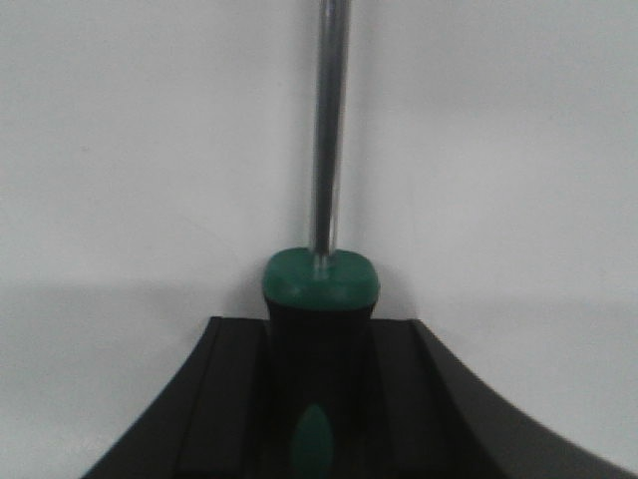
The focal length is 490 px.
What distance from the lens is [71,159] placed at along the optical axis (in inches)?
4.30

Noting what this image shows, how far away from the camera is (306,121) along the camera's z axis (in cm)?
10.5

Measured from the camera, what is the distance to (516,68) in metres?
0.102

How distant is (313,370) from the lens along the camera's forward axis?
98 mm

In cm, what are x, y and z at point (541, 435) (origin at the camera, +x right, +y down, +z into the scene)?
(3.1, 3.0, 6.9)

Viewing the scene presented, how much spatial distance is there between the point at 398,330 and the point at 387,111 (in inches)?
1.87

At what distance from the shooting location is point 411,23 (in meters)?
0.100

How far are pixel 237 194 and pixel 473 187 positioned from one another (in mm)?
52

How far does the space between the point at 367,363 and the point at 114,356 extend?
0.211 feet

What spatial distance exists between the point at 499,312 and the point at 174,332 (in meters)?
0.078

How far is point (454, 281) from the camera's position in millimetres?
116

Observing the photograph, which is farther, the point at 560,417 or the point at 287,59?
the point at 560,417

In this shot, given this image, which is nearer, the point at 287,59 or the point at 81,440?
the point at 287,59

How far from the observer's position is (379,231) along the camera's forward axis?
0.114 meters

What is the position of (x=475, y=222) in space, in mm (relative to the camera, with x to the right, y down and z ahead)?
(35, 0, 111)

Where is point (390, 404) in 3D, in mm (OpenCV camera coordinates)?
(12, 32, 86)

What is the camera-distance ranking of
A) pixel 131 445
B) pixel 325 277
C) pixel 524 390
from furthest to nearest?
pixel 524 390, pixel 325 277, pixel 131 445

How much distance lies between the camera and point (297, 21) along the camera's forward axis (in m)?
0.100

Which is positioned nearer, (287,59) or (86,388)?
(287,59)

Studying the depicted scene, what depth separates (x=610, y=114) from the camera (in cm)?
10.5

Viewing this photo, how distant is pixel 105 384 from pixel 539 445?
10.4 centimetres

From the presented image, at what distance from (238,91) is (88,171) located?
0.038 metres

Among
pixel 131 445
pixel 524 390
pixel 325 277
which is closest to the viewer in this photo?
pixel 131 445
